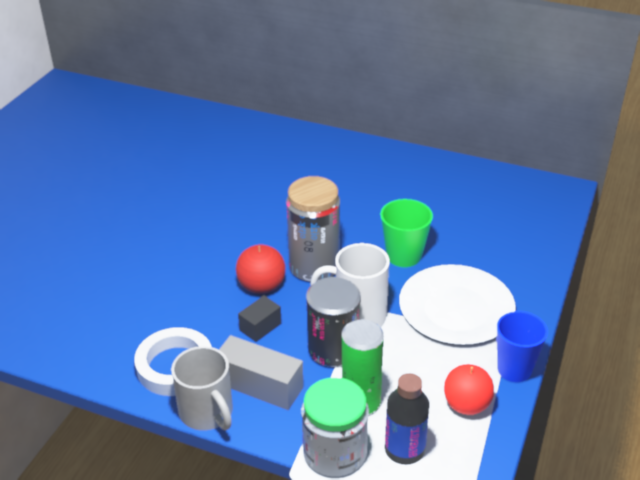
est. distance the point at 558,345 to the mug at 207,399 (metres): 1.0
range to the jar at 335,427 (metres): 1.1
real distance the point at 502,454 to the block at 263,372 (metres): 0.3
nearest pick (the mug at 207,399, the point at 562,36): mug at 207,399
the point at 558,345 vs the block at 263,372 nearer: block at 263,372
d_depth(the point at 337,220, the point at 502,454) (metres): 0.2
